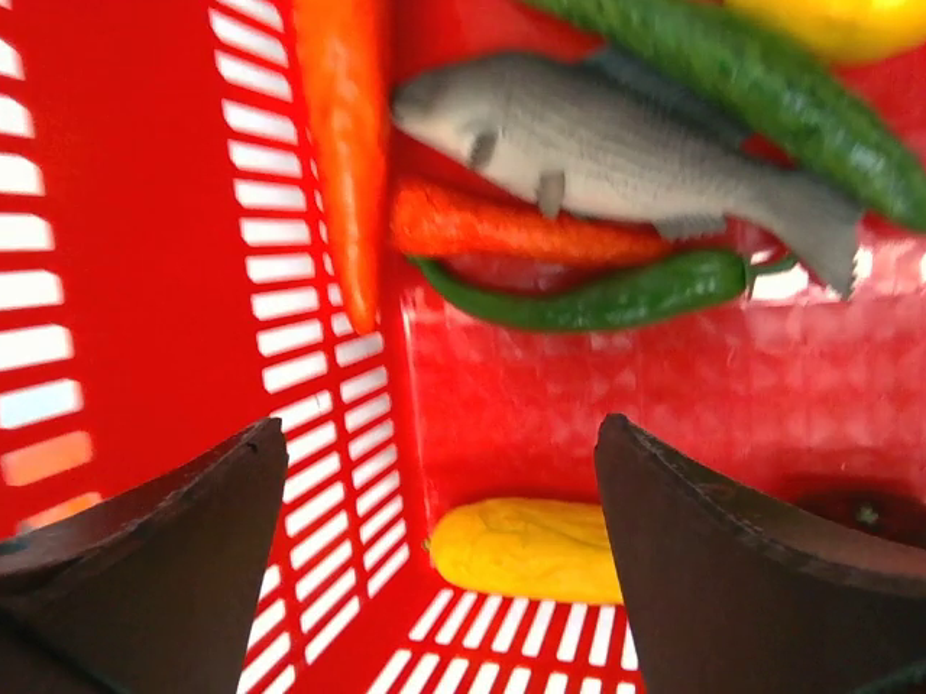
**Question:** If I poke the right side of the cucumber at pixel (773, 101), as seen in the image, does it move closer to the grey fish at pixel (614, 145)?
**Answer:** Yes

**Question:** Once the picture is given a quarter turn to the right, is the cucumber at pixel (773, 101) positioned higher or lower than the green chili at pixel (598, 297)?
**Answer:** Lower

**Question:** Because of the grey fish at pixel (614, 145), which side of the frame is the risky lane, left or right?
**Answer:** Right

